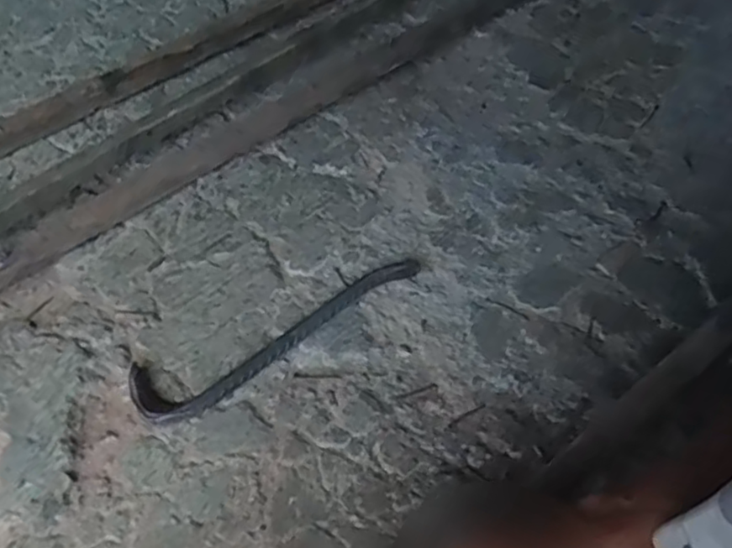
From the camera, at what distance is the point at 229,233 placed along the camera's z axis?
0.742 meters

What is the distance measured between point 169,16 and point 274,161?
32.8 centimetres

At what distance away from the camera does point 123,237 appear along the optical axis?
73.8cm

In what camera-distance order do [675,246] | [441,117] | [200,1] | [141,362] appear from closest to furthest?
1. [141,362]
2. [675,246]
3. [441,117]
4. [200,1]

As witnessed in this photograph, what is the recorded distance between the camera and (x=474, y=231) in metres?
0.750

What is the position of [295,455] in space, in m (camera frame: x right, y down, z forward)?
(-0.062, 0.160, 0.603)

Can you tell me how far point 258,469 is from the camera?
596 mm

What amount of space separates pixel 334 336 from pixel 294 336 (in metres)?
0.039

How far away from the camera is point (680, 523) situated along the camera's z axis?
13.35 inches

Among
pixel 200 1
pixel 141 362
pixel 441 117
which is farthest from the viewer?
pixel 200 1

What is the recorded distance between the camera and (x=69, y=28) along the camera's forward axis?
0.949m

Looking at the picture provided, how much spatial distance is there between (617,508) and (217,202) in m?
0.535

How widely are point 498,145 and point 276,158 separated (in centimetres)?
27.6

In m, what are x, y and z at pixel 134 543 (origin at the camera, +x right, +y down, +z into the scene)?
(-0.188, 0.219, 0.562)

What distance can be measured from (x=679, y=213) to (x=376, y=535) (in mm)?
508

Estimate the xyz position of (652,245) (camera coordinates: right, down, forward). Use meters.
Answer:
(0.326, -0.033, 0.751)

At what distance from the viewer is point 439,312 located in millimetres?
693

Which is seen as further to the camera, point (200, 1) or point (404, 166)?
point (200, 1)

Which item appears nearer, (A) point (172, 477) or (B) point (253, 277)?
(A) point (172, 477)

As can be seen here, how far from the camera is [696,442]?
58.2 cm

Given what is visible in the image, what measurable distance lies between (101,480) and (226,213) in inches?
11.91

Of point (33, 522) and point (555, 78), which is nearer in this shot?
point (33, 522)

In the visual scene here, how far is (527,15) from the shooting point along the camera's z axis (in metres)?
0.991
